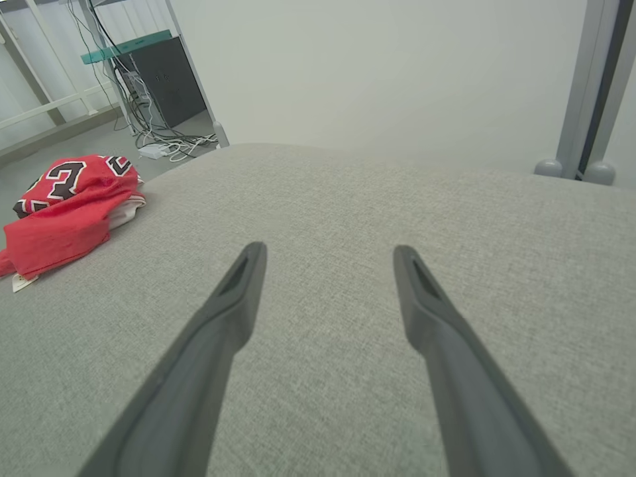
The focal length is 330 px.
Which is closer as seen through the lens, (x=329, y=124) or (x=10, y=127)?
(x=329, y=124)

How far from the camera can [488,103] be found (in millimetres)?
514

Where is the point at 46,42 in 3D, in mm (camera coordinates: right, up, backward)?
(-1744, 1255, -2047)

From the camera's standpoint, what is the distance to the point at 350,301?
0.200 metres

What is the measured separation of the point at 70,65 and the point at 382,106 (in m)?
2.538

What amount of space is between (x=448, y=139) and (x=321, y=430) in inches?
22.67

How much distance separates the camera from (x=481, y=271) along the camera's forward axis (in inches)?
7.72

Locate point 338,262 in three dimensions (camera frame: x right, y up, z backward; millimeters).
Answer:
(15, -17, -231)

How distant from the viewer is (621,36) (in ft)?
1.242

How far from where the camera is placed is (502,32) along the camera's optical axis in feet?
1.473

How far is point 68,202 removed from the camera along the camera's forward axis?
33.0cm

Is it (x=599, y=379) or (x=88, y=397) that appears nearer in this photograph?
(x=599, y=379)

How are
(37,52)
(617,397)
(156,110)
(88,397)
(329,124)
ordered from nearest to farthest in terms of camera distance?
(617,397)
(88,397)
(329,124)
(156,110)
(37,52)

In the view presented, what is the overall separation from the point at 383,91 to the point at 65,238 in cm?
56.5

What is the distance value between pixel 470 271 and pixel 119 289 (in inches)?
10.47

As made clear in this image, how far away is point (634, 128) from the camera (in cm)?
41.7

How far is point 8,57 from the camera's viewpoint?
2.003m

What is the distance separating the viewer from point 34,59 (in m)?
2.063

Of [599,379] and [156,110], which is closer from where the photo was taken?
[599,379]

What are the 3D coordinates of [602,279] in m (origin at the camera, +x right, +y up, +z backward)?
(0.162, -0.024, -0.173)

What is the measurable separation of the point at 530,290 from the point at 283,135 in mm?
817

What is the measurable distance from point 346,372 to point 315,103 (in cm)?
71.0

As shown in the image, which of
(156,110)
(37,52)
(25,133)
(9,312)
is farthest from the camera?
(25,133)
